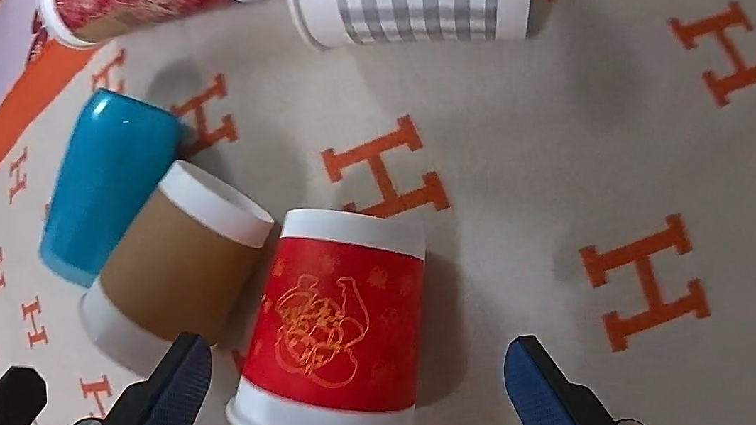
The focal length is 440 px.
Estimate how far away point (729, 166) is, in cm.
12.6
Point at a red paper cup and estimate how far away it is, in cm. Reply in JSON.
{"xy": [327, 387], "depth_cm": 12.5}
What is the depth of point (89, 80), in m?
0.284
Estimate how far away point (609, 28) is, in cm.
14.7
